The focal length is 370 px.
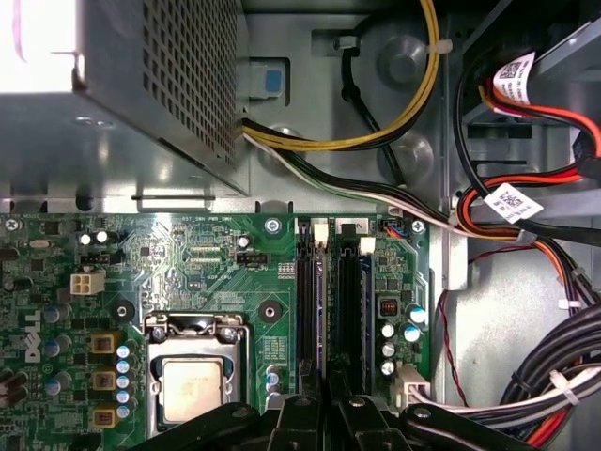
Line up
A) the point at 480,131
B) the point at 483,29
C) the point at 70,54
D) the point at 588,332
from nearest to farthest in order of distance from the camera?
1. the point at 70,54
2. the point at 588,332
3. the point at 483,29
4. the point at 480,131

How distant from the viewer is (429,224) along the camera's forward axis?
18.7 cm

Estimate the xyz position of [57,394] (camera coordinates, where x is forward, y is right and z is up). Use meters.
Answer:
(0.184, -0.121, -0.082)

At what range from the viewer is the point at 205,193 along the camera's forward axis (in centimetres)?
17.9

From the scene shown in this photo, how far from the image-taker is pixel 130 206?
0.631 feet

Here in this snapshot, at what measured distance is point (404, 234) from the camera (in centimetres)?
18.4

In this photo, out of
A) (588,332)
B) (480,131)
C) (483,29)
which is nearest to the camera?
(588,332)

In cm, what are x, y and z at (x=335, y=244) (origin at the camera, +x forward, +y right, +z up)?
(17.9, 1.7, -0.7)

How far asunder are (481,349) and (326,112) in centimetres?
15.3

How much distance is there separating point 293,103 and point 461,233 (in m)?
0.108

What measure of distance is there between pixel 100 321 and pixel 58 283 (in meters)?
0.029

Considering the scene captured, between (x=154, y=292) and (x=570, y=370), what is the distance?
0.594 ft

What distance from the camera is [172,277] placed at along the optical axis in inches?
7.37

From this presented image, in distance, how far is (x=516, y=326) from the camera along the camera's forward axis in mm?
201

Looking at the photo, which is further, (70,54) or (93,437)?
(93,437)

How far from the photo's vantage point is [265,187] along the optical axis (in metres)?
0.197

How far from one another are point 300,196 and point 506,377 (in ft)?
0.487

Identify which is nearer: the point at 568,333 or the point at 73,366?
the point at 568,333

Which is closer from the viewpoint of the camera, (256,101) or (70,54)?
(70,54)

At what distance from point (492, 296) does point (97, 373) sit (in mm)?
207

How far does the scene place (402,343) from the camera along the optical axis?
179 mm

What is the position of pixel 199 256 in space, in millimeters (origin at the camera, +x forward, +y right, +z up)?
(188, -50, -13)

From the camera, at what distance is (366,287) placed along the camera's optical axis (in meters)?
0.172
